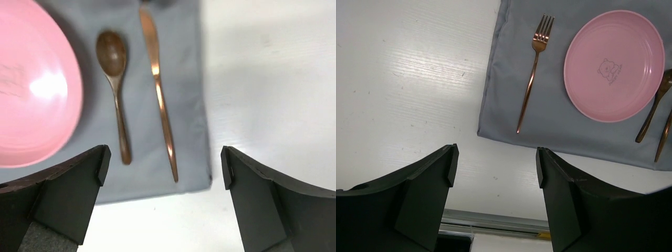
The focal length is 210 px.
Determine whether the gripper is lined up with the fork seen at column 540, row 42 to a tolerance of 2in.
Answer:
no
what's the forward distance to the fork seen at column 540, row 42 from the fingertips along the gripper's pointing direction
Answer:
11in
Along the gripper's pointing direction, how far is the fingertip plane from the placemat seen at column 556, row 132?
Answer:
7in
Tell me if the placemat seen at column 556, row 132 is further right than the fingers.
Answer:
yes
